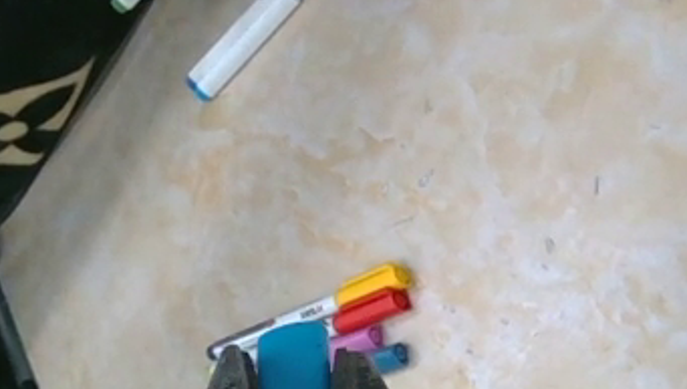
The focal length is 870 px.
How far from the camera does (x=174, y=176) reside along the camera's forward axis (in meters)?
0.573

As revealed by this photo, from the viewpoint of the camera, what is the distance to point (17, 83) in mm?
616

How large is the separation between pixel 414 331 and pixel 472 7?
0.162 m

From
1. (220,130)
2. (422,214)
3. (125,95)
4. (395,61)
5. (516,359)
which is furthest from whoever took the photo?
(125,95)

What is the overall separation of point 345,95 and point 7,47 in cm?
26.0

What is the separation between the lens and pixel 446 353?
0.392 m

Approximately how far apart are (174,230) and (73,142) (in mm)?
169

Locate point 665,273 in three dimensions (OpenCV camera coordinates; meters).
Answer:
(0.124, 0.030, 0.334)

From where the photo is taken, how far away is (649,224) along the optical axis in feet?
1.130

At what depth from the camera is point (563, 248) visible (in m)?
0.367

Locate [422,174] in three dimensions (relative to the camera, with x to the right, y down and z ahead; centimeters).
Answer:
(3.8, -0.9, 43.1)

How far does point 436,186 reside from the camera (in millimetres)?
422

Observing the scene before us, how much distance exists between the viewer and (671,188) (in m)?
0.342

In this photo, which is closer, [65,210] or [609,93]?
[609,93]

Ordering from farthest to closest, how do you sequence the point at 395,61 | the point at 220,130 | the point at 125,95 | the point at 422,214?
the point at 125,95
the point at 220,130
the point at 395,61
the point at 422,214

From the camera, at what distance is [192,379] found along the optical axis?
50.6 cm

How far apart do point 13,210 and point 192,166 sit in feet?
0.772

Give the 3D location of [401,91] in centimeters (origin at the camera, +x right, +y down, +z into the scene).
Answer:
(3.0, -5.2, 45.4)

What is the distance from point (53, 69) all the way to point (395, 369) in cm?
35.9

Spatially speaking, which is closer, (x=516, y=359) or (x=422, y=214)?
(x=516, y=359)

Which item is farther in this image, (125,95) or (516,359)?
(125,95)

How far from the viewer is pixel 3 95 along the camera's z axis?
61.7 centimetres

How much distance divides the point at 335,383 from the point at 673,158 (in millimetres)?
263
